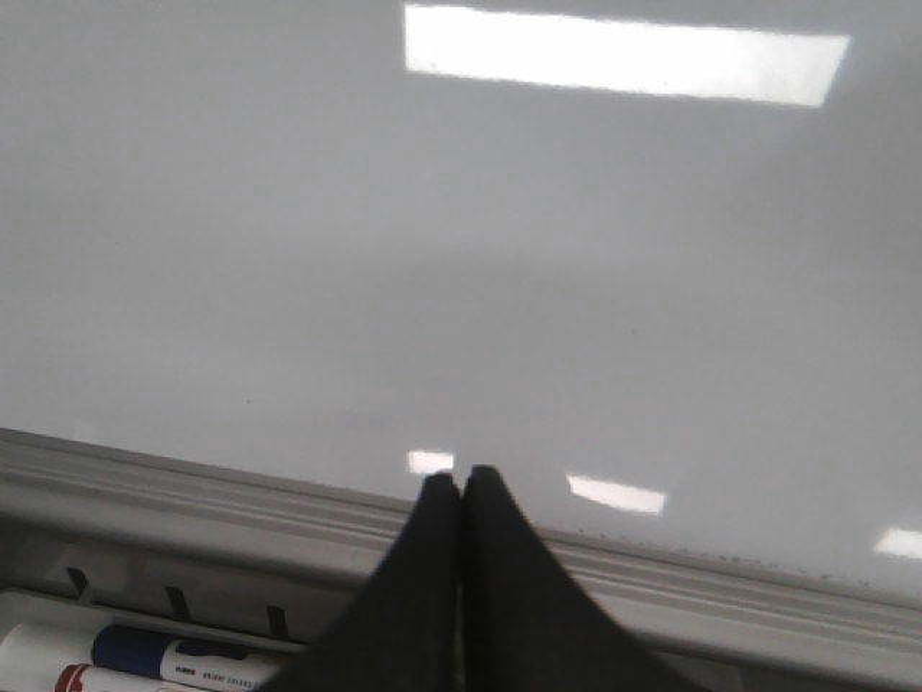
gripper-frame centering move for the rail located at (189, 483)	left 9 cm; down 6 cm
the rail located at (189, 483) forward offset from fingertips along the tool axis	11 cm
